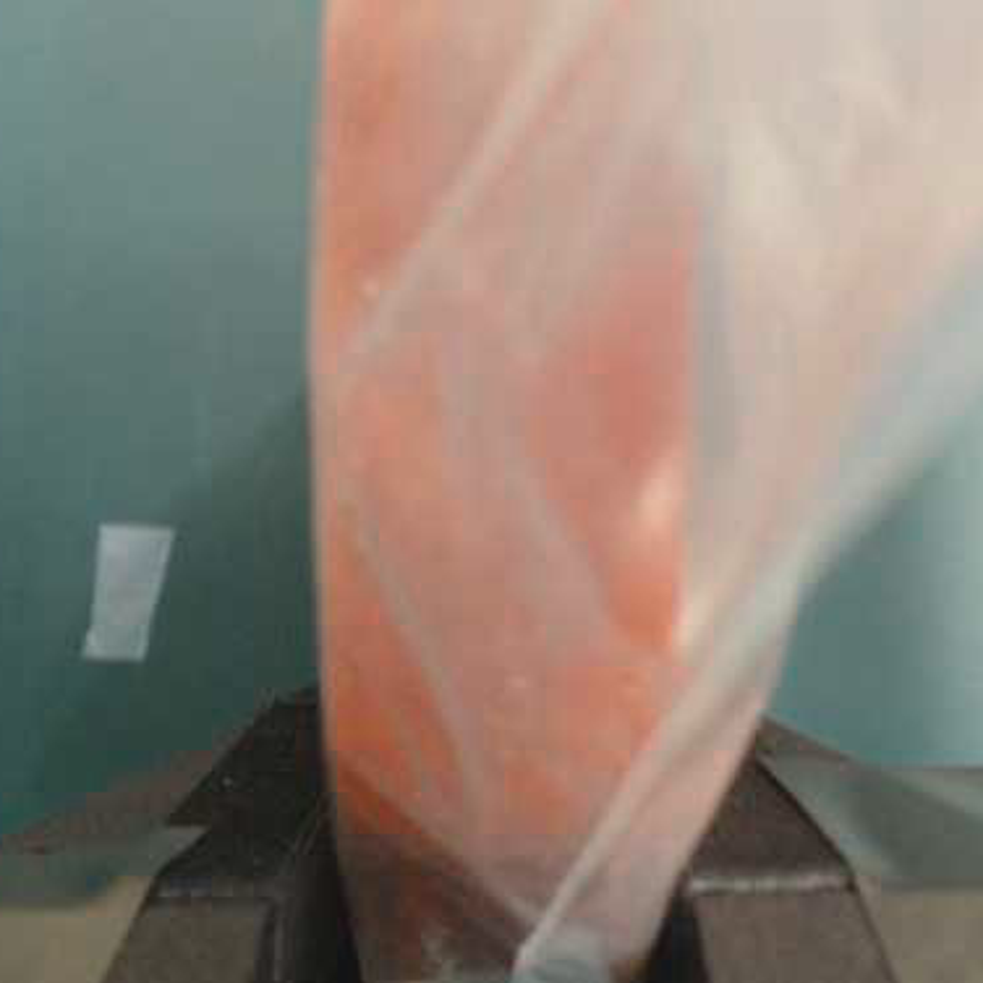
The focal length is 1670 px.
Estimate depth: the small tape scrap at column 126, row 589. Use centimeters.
Looks like 15.6 centimeters.
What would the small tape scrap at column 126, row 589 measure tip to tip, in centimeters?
around 1.3 centimeters
